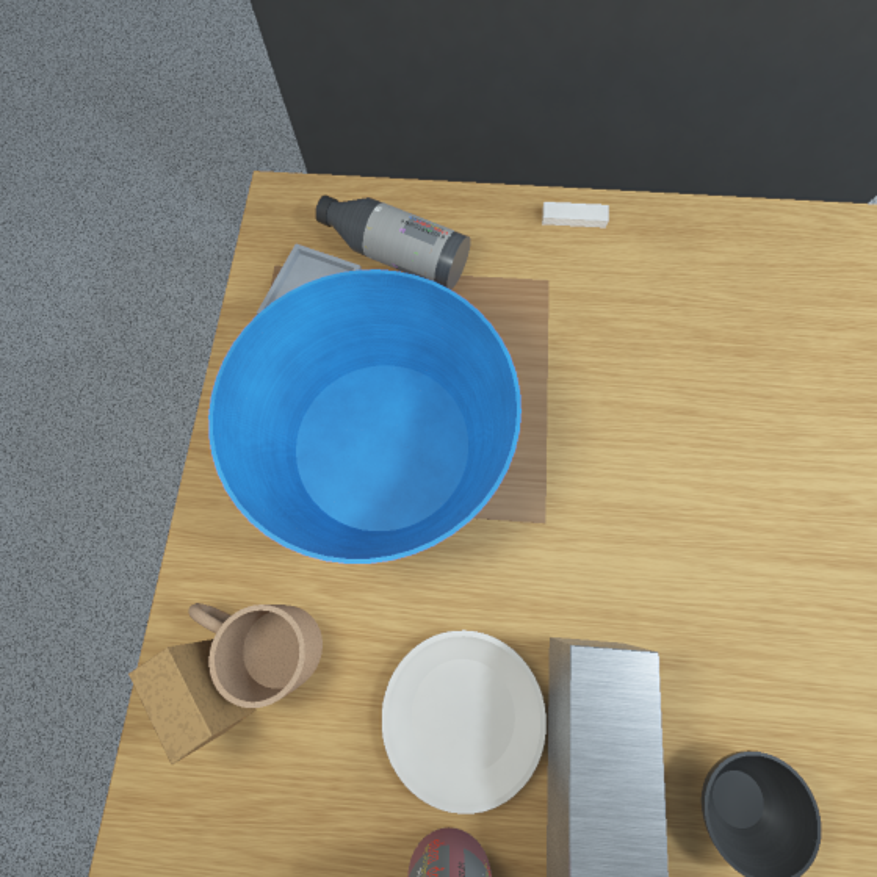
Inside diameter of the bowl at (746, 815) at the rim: 8 cm
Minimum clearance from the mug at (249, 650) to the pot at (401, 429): 6 cm
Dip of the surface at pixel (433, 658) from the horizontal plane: 27 deg
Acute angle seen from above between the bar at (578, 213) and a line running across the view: 4 deg
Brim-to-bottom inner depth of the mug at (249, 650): 6 cm
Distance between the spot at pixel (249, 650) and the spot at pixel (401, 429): 25 cm
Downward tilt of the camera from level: 73 deg
